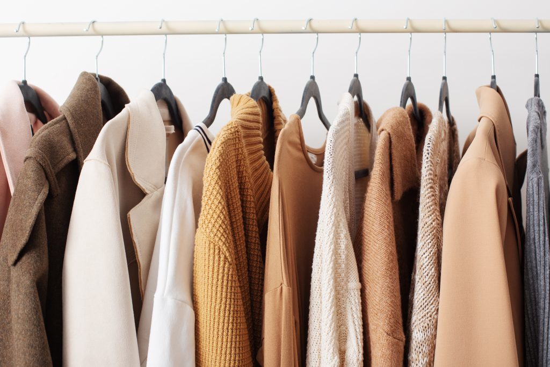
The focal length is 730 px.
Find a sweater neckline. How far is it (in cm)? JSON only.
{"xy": [256, 146], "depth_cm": 124.9}
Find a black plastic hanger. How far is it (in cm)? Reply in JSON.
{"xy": [221, 88], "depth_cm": 136.5}
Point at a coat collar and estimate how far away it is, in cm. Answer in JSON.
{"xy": [145, 174], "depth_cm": 126.7}
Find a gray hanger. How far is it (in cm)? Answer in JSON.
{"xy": [357, 85], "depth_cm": 139.8}
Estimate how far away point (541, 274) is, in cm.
117.0
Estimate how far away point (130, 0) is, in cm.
179.6
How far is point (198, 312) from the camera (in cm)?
113.8
